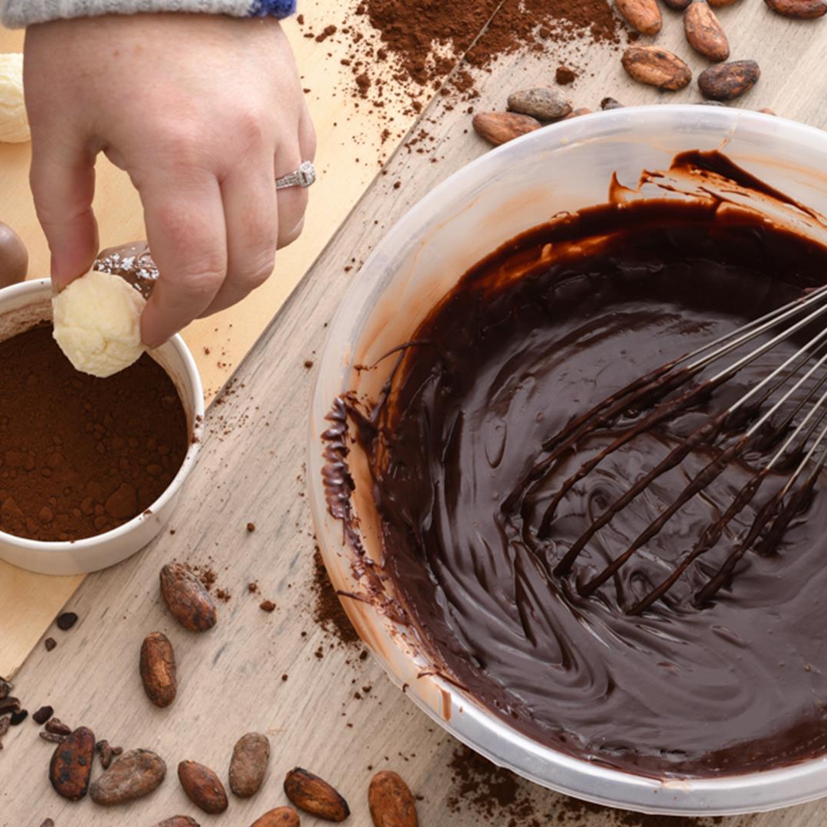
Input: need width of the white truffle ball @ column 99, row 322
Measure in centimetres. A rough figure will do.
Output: 3 cm
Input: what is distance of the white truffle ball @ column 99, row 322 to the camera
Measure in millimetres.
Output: 452 mm
